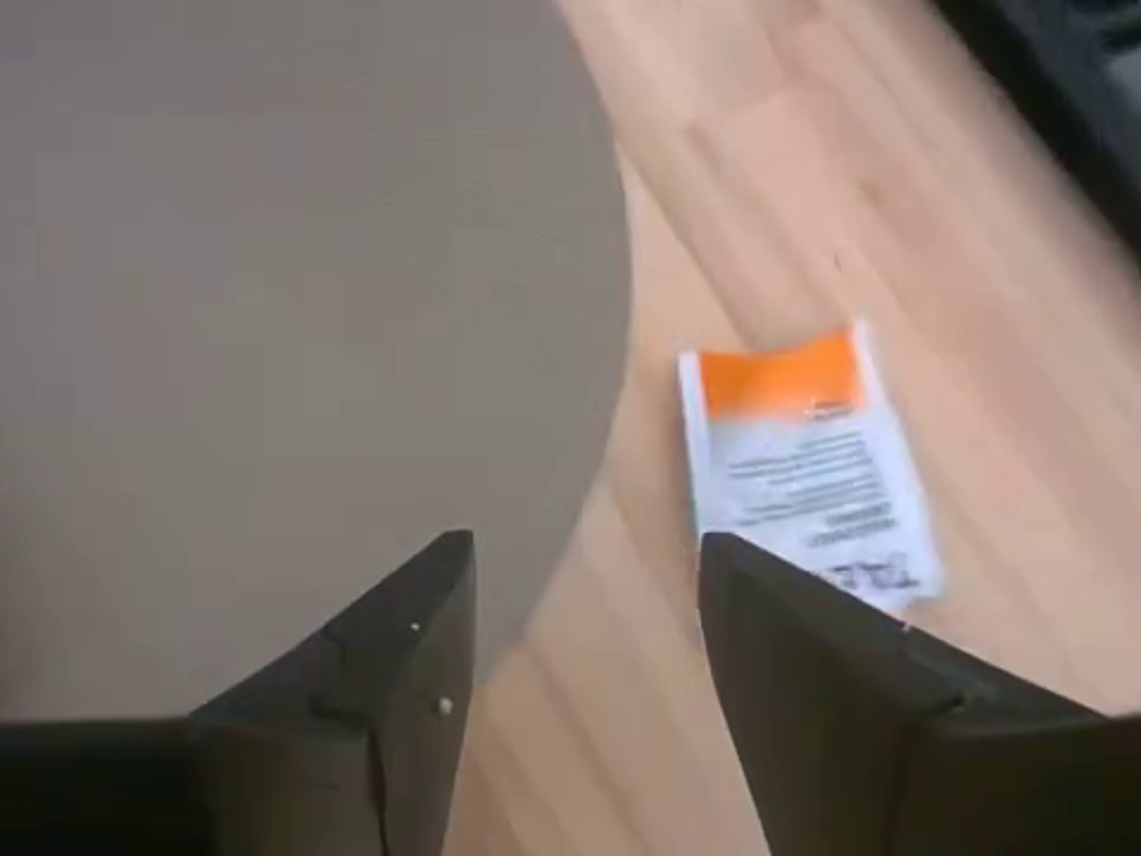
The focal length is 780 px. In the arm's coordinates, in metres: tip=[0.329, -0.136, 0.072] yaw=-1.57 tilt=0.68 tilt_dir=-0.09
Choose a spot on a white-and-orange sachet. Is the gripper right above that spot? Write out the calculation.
White-and-orange sachet: pixel (807, 464)
Where the gripper would land: (539, 618)
Offset right in the picture: about 0.073 m
Offset up in the picture: about 0.041 m
Picture right, in the arm's axes = (cos(yaw), sin(yaw)) = (cos(-1.57), sin(-1.57)) = (0.001, -1.000)
Picture up, in the arm's axes = (-sin(yaw), cos(yaw)) = (1.000, 0.001)
Move = offset right * picture right + offset up * picture up = 0.073 * (0.001, -1.000) + 0.041 * (1.000, 0.001) = (0.041, -0.073) m
New position = tip + move = (0.329, -0.136) + (0.041, -0.073) = (0.370, -0.209) m
Length of the move = sqrt(0.041^2 + (-0.073)^2) = 0.084 m
Lined up (within 0.02 m)? 0.084 >= 0.02, so no
